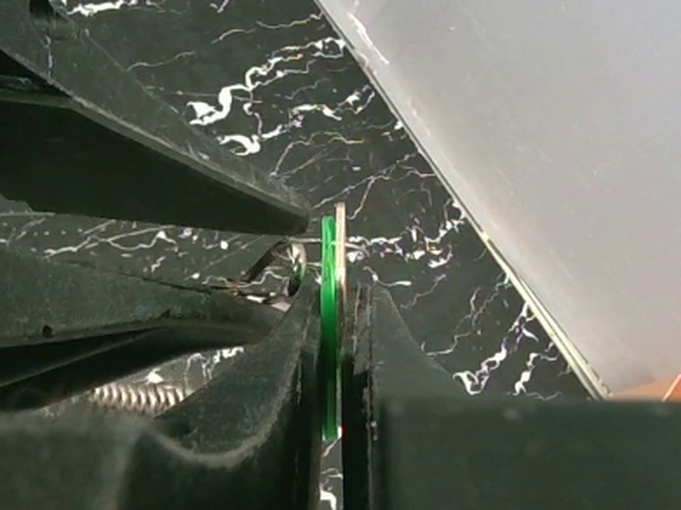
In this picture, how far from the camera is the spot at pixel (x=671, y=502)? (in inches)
1.2 in
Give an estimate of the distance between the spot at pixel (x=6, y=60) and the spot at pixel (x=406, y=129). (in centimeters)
60.3 cm
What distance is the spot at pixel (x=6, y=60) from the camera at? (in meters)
0.119 m
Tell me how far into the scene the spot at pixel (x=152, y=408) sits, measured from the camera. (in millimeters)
464 mm
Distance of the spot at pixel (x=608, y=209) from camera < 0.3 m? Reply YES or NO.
NO
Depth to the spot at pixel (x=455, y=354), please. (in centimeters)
61.9 cm
